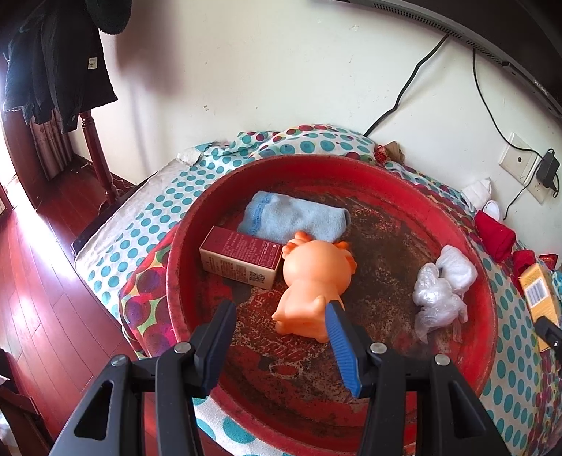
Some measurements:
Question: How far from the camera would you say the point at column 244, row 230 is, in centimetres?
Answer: ~20.4 cm.

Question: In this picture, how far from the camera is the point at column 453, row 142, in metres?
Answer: ~0.342 m.

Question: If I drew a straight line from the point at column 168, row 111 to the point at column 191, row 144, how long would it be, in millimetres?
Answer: ~161 mm.

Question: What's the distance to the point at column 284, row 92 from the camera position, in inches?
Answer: ~18.3 in.

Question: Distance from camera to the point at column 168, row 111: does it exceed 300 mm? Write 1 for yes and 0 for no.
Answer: 1

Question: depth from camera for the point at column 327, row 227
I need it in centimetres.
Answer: ~19.1 cm.

